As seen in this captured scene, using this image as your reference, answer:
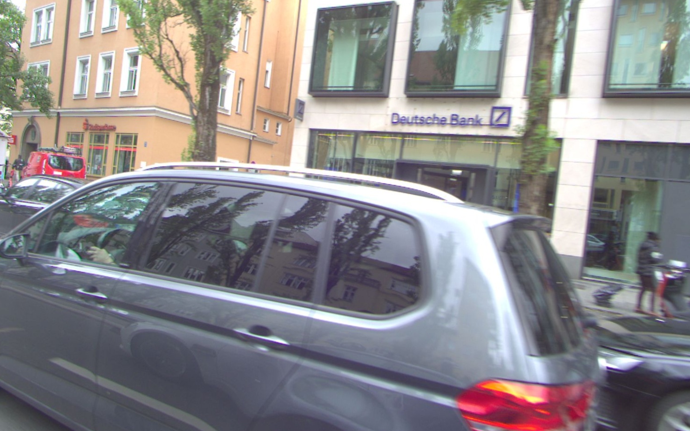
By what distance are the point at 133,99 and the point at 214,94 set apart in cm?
1459

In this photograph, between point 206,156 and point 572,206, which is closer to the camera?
point 206,156

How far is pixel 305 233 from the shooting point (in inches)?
73.4

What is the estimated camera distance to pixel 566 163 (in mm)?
13815

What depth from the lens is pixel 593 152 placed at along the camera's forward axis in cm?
1352

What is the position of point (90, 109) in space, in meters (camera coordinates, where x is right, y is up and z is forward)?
(-15.20, 6.07, 26.62)

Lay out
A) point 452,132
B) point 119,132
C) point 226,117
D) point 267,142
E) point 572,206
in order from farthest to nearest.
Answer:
point 267,142, point 226,117, point 119,132, point 452,132, point 572,206

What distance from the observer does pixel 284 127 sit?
36.3 meters

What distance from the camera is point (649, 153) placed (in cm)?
1310

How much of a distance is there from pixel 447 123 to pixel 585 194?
15.0ft

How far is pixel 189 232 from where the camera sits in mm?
2114

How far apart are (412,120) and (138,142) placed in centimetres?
1590

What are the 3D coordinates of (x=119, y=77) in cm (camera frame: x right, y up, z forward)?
(-1290, 758, 2553)

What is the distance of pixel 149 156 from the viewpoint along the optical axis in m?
23.7

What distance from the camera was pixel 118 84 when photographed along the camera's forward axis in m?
25.5

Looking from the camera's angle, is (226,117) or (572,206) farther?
(226,117)

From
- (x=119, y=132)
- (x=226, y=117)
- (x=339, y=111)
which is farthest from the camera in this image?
(x=226, y=117)

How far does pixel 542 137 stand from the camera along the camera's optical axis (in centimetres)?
851

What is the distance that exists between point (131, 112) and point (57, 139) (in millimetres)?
8454

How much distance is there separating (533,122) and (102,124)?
82.8ft

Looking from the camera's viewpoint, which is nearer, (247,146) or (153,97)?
(153,97)

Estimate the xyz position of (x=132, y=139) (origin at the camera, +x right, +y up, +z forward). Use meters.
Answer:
(-13.79, 4.75, 29.09)

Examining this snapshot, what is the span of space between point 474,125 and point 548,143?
22.7 ft
